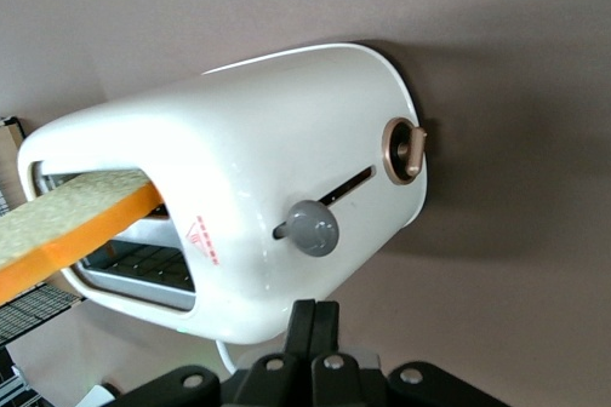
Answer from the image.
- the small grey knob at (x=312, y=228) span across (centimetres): 2.4
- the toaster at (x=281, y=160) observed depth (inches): 8.0
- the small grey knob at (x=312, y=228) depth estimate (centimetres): 18.8
